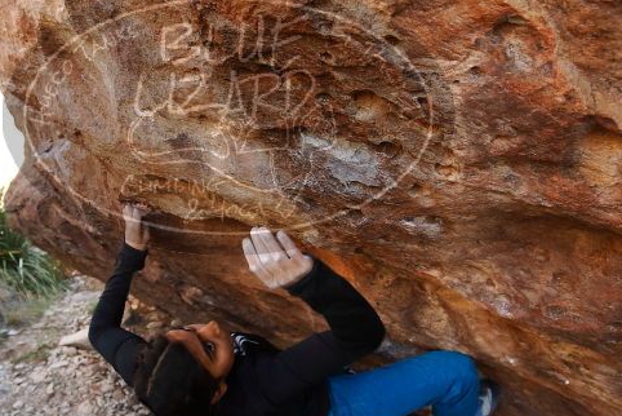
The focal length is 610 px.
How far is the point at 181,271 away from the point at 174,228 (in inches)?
19.3

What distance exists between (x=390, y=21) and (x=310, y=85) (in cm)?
30

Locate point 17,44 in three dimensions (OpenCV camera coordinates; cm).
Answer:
(-101, -56, 203)

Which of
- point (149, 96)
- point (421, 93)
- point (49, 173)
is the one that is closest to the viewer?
point (421, 93)

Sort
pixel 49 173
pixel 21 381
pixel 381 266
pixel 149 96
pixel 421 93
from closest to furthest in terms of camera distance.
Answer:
pixel 421 93 < pixel 149 96 < pixel 381 266 < pixel 49 173 < pixel 21 381

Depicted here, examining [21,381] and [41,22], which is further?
[21,381]

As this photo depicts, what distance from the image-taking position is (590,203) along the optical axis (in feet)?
5.11

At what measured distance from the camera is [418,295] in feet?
7.50

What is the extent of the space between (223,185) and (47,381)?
2740 millimetres

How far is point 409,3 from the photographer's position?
4.52 feet

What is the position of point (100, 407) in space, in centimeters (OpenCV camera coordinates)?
(-130, 123, 358)

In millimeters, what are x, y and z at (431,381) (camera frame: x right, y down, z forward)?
(437, 639, 2280)

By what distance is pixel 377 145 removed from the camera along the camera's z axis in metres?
1.70

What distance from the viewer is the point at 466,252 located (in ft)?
6.26

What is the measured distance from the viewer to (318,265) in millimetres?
1730

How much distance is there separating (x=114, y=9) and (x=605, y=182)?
132 cm

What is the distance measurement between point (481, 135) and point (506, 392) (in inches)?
55.8

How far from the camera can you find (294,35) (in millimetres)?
1527

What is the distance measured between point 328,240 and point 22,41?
1233mm

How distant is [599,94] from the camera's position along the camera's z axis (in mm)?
1372

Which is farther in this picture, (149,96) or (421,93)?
(149,96)

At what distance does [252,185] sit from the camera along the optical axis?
6.48 ft

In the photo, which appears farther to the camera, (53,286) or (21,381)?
(53,286)
